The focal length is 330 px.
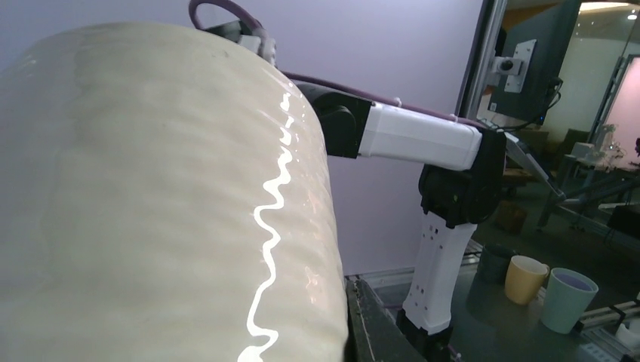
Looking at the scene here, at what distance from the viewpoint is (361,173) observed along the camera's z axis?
30.83 inches

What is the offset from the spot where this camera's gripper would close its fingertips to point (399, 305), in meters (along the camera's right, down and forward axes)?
(0.188, 0.268, 0.693)

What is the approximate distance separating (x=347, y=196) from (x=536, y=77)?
483 millimetres

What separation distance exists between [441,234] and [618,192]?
3.68m

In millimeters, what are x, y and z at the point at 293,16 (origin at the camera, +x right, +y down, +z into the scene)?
(-52, -302, 602)

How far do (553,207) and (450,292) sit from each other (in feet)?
11.43

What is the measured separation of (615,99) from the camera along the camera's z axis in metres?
3.05

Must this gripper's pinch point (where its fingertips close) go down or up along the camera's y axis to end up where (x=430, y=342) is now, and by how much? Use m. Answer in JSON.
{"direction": "down", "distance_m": 0.218}

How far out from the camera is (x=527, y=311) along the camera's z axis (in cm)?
80.6

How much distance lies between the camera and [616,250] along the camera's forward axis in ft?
9.29

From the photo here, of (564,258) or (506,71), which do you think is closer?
(506,71)

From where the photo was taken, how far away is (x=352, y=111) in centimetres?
29.6

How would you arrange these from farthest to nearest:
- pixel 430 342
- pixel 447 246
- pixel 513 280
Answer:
pixel 513 280, pixel 430 342, pixel 447 246

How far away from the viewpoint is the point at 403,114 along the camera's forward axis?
1.096ft

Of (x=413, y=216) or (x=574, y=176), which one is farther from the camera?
(x=574, y=176)

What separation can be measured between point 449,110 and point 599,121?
3387 mm

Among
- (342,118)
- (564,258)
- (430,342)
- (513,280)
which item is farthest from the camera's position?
(564,258)

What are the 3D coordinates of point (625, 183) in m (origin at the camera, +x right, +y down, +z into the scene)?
(2.825, 0.032, 3.004)

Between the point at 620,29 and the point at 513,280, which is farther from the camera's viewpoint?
the point at 620,29

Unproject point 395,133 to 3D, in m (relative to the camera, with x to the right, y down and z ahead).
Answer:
(0.077, -0.048, 0.337)

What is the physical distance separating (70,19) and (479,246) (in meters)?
1.17

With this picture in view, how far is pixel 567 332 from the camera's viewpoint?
74.7cm

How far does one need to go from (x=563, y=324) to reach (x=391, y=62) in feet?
2.31

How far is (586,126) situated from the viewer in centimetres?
323.7

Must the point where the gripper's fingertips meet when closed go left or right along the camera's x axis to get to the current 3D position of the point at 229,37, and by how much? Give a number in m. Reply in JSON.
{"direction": "left", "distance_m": 0.067}

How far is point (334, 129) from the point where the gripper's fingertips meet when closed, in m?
0.20

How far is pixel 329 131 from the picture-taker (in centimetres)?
28.1
